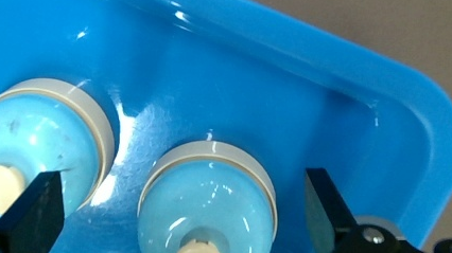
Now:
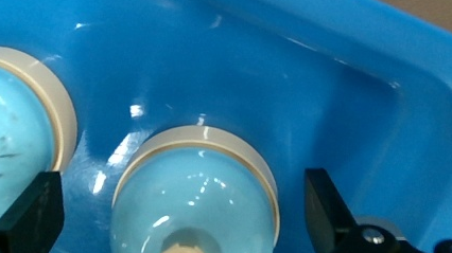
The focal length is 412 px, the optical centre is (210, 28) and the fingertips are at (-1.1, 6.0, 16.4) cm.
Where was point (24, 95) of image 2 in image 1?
[72, 119]
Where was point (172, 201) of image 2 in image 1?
[189, 205]
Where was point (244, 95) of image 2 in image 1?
[245, 114]
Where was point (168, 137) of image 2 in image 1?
[183, 151]
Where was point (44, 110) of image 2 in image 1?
[88, 130]
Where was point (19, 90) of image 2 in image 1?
[68, 115]
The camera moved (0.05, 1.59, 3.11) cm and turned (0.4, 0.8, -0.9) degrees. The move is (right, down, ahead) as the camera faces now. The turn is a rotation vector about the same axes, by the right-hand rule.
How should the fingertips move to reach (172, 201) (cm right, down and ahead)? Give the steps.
Match in image 1: (189, 205)
Lens distortion: small
Corrected for the turn = (189, 205) rotated by (-0.4, -0.8, 0.9) degrees = (180, 208)
Disparity in x = 180 - 172 = 8 px, too small to triangulate
Depth by eye ~ 13.0 cm
Right of the camera = (x - centre x) * depth / focal length = (172 - 210) * 13.0 / 412 = -1.2 cm
Down from the camera = (y - centre y) * depth / focal length = (201 - 28) * 13.0 / 412 = 5.5 cm
From the fingertips = (right, down, depth) - fingertips = (-1.2, 5.5, 13.0) - (-1.1, 6.0, 16.4) = (-0.1, -0.5, -3.4) cm
Between the fingers? maybe
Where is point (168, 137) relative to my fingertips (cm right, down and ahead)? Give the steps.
Match in image 1: (183, 151)
Lens distortion: small
Corrected for the turn = (183, 151) rotated by (-0.4, -0.8, 0.9) degrees = (175, 154)
Disparity in y = 154 - 137 = 17 px
Pixels from centre = 154 - 28 = 126 px
Depth = (focal length * move down - pixels from centre * move ahead) / disparity = (412 * 1.59 - 126 * 3.11) / 17 = (655.08 - 391.86) / 17 = 263.22 / 17 = 15.5 cm
Right of the camera = (x - centre x) * depth / focal length = (168 - 210) * 15.5 / 412 = -1.6 cm
Down from the camera = (y - centre y) * depth / focal length = (137 - 28) * 15.5 / 412 = 4.1 cm
From the fingertips = (right, down, depth) - fingertips = (-1.6, 4.1, 15.5) - (-1.1, 6.0, 16.4) = (-0.5, -1.9, -0.9) cm
Between the fingers? no
